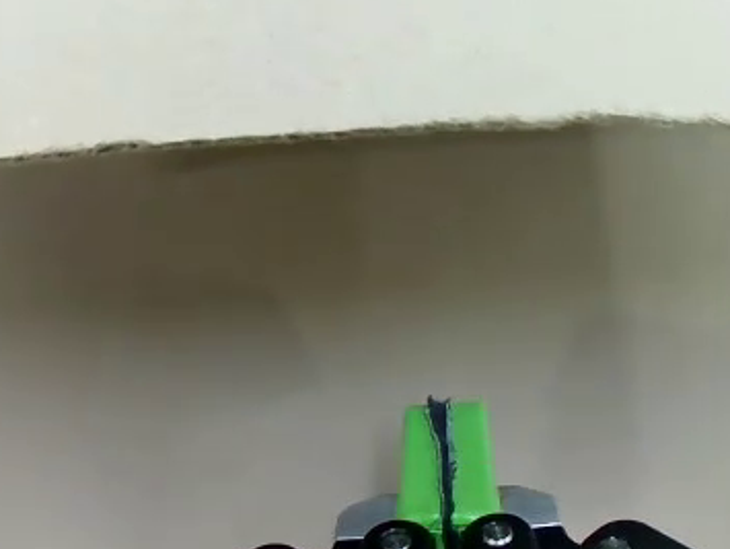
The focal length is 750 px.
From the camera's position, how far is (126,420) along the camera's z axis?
0.202 m

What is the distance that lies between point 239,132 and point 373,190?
123mm

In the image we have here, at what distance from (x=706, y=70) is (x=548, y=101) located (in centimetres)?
3.4

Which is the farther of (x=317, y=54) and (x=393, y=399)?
(x=393, y=399)

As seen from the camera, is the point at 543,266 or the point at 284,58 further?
the point at 543,266

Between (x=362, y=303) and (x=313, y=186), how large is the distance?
4.0 centimetres

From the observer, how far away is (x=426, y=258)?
0.737 ft

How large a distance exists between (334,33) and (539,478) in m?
0.144

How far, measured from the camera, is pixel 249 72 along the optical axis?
113 mm

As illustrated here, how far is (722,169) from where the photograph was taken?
9.62 inches

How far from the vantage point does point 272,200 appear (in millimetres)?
225

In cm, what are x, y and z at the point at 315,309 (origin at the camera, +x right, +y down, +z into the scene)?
(-1.4, 1.0, 21.7)

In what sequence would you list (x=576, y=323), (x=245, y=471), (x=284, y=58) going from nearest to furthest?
(x=284, y=58) → (x=245, y=471) → (x=576, y=323)

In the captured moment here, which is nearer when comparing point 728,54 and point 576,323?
point 728,54

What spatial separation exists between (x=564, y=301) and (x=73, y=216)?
0.504ft

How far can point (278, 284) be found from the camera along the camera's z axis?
0.218m

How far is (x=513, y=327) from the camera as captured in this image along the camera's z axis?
22.0 cm

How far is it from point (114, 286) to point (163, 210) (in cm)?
2.8

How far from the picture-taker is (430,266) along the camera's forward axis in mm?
224

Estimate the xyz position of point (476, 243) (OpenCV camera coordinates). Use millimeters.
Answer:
(34, -9, 227)

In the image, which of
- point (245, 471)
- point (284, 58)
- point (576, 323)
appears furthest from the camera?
point (576, 323)

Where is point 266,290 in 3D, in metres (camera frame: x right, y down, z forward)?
(-0.029, 0.005, 0.217)

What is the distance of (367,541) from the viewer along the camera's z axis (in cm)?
10.9
